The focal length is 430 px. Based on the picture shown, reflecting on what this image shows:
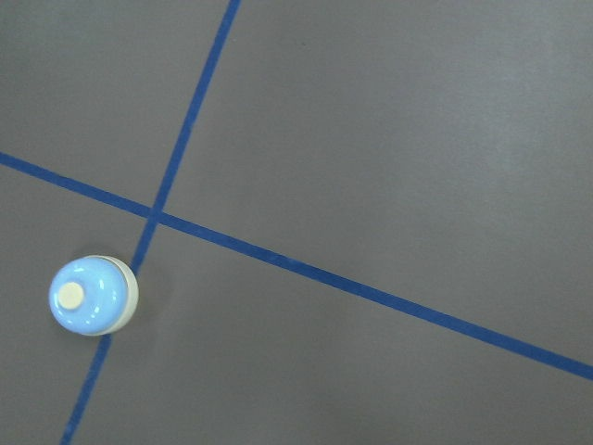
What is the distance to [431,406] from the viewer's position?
325 millimetres

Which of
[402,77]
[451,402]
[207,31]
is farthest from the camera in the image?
[207,31]

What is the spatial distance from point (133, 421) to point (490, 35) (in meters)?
0.438

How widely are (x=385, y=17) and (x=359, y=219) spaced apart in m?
0.182

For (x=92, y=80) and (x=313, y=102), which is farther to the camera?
(x=92, y=80)

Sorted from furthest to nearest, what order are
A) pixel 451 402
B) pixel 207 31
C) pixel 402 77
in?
1. pixel 207 31
2. pixel 402 77
3. pixel 451 402

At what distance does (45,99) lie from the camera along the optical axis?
1.306 ft

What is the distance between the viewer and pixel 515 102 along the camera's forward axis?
0.354 meters

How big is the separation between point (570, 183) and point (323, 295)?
0.216m

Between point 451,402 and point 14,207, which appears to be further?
point 14,207

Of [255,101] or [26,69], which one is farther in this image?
[26,69]

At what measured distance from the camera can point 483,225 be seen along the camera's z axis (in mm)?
342

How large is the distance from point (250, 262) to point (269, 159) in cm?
8.9

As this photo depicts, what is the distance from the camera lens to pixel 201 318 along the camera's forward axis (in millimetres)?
353

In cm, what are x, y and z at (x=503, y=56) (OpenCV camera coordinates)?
(17.5, -13.9, 36.1)

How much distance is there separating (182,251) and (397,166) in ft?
0.635

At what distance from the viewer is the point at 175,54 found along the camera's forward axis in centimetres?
39.1

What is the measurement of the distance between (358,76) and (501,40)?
0.409 feet

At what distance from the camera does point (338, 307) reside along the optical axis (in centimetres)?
34.3

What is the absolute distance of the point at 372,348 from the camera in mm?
336

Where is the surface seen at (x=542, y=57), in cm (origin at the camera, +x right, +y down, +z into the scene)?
(20.6, -13.8, 35.7)

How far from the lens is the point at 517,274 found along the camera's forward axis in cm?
33.3

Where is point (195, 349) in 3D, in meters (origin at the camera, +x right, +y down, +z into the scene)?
(-0.082, 0.105, 0.349)
